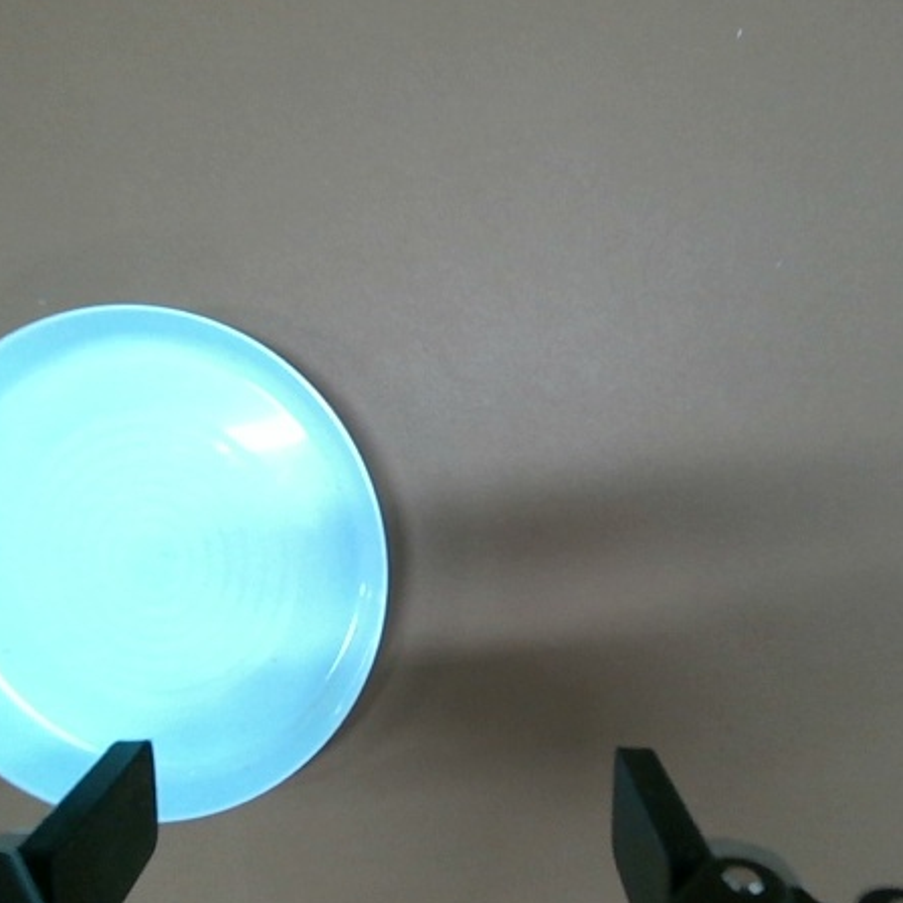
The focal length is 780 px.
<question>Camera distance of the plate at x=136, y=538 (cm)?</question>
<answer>29.1</answer>
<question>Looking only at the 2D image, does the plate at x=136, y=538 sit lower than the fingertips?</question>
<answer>no</answer>
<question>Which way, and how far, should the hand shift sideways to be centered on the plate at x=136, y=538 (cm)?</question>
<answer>left by 10.2</answer>
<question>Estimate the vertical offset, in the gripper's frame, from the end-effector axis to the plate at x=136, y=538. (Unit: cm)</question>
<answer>up by 2.4</answer>
